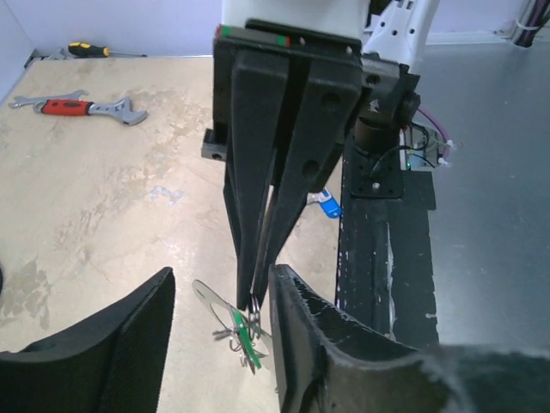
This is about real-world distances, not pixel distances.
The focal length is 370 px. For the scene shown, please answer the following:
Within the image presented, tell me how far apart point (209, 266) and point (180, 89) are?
0.39 m

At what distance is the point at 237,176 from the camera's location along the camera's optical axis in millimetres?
169

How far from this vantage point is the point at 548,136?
562 millimetres

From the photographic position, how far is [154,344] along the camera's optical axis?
0.349 ft

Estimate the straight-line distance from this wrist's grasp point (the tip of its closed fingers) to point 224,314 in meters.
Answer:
0.33

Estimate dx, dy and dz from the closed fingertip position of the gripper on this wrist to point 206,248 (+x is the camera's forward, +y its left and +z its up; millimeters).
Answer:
(360, 76, -32)

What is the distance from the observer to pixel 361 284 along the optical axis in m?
0.46

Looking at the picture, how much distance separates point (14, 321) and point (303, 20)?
53.1 centimetres

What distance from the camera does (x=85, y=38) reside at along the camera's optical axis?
816mm

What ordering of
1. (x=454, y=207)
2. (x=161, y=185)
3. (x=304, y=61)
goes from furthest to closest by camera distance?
1. (x=161, y=185)
2. (x=454, y=207)
3. (x=304, y=61)

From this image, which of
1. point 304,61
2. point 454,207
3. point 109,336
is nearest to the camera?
point 109,336

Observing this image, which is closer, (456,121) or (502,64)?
(456,121)

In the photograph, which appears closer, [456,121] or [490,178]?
[490,178]

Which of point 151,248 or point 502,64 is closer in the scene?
point 151,248

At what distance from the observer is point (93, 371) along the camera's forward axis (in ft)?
0.20

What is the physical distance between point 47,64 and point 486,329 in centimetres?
96.1

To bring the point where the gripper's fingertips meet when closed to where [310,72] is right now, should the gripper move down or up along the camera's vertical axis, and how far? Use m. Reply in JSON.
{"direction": "up", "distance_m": 0.077}

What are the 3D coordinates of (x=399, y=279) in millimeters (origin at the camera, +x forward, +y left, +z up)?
(457, -149, -88)

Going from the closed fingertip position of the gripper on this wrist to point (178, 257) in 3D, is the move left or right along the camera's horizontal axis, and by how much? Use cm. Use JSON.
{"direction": "left", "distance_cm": 11.5}

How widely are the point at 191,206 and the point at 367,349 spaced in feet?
1.63

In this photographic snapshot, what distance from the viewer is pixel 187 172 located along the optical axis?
584 mm

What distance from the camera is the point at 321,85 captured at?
0.14 m

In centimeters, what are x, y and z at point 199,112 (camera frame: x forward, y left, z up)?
(66.1, 13.8, 17.0)

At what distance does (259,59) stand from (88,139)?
0.61m

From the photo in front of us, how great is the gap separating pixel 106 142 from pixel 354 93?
1.967ft

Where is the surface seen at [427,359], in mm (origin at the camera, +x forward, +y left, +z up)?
(40, -16, -16)

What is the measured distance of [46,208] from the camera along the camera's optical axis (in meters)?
0.57
